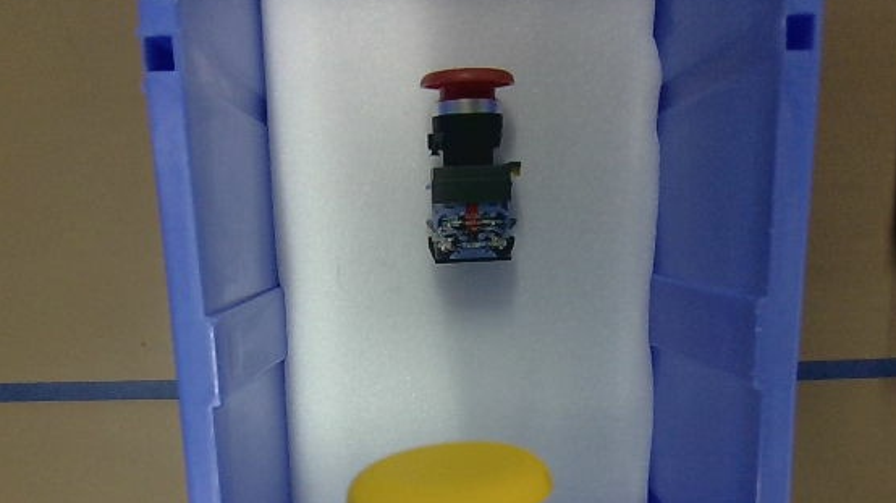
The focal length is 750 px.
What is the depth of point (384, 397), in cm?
37.8
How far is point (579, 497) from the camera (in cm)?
38.5
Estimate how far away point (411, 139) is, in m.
0.358
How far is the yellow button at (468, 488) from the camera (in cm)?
14.9
